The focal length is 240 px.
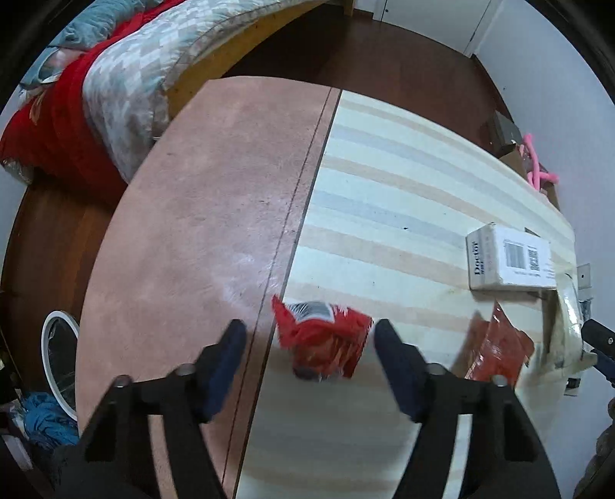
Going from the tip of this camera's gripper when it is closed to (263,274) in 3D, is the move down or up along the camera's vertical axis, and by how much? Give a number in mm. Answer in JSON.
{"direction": "up", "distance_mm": 26}

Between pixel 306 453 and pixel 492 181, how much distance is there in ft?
0.984

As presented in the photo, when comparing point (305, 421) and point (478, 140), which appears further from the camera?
point (478, 140)

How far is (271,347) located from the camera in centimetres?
13.9

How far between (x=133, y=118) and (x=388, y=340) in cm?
38.4

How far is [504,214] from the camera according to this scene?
0.175 meters

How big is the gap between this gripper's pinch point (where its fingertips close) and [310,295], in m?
0.022

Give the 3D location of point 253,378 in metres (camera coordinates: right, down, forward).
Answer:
(-0.036, 0.075, 0.134)

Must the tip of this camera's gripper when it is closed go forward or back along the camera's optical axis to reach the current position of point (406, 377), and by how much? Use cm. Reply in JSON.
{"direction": "back", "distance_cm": 5.3}

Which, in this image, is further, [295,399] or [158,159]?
[158,159]

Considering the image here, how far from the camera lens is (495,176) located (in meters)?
0.187

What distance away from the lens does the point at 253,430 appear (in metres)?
0.125

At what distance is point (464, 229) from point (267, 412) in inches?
8.10

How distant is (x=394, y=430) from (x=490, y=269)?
0.135 meters

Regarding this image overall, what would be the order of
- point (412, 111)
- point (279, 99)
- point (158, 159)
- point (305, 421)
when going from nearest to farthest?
point (305, 421)
point (158, 159)
point (279, 99)
point (412, 111)

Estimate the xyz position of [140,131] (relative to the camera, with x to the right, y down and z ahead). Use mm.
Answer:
(-242, -185, 234)

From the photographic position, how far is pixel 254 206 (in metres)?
0.160

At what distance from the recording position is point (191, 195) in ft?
0.524

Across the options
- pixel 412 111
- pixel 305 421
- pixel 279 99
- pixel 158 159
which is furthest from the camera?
pixel 412 111

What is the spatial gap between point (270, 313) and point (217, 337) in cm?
3.9

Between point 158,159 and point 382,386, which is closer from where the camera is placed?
point 382,386

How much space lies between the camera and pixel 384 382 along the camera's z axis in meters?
0.138

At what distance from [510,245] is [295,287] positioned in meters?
0.163

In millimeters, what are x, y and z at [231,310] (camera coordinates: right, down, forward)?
(-50, 32, 143)

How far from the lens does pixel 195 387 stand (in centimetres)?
6.8

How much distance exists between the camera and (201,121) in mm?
178

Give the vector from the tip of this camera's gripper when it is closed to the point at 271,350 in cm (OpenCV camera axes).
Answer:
(-2.4, 2.1, 0.8)
